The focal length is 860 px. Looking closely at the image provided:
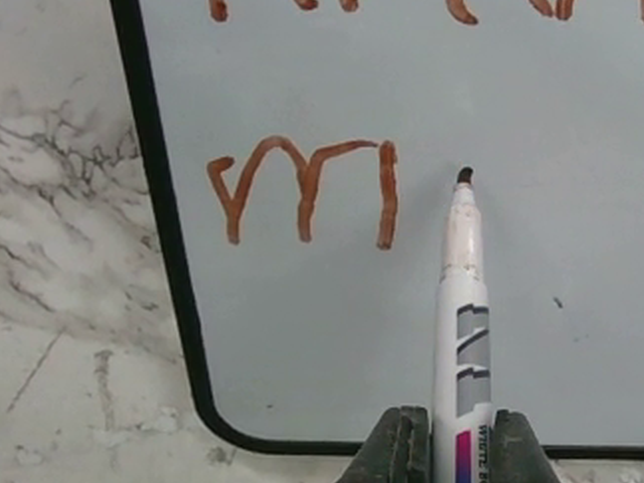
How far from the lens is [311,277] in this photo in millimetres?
225

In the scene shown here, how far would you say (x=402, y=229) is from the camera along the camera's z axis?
0.213 m

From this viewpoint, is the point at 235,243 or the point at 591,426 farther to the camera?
the point at 591,426

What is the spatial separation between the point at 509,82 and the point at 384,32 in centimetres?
2.9

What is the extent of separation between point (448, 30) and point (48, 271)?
181 mm

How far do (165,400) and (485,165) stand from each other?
14.6 centimetres

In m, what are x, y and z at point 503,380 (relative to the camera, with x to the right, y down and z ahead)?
(0.051, 0.039, 0.236)

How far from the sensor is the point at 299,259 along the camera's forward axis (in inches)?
8.74

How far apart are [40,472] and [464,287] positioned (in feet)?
0.604

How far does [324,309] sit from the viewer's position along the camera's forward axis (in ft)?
0.754

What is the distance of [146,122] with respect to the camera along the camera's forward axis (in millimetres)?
205

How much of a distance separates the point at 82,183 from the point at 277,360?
0.115 m

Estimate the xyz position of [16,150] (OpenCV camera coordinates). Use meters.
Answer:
(-0.102, -0.030, 0.325)

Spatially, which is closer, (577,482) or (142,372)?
(577,482)

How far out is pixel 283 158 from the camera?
206 millimetres

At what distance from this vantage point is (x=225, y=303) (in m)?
0.233

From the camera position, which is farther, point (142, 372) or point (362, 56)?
point (142, 372)

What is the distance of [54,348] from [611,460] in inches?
7.37

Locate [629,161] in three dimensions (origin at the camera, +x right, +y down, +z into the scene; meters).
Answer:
(0.071, -0.019, 0.193)

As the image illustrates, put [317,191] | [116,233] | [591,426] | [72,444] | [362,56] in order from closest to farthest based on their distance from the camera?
[362,56], [317,191], [591,426], [72,444], [116,233]

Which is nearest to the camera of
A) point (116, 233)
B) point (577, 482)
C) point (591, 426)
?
point (591, 426)

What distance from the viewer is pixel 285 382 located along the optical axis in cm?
24.6

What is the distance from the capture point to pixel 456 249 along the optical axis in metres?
0.167
